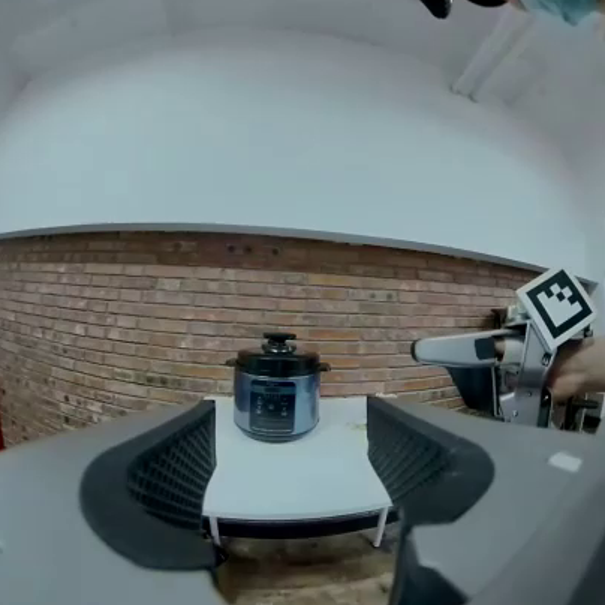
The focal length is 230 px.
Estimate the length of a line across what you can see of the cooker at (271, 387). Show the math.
Physical span ~ 22.3 cm
Endpoints: (234, 387), (319, 387)
Span in pixels = 319 - 234 = 85 px
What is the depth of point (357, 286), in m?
0.997
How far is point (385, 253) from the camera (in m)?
1.040
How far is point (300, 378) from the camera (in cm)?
54.1
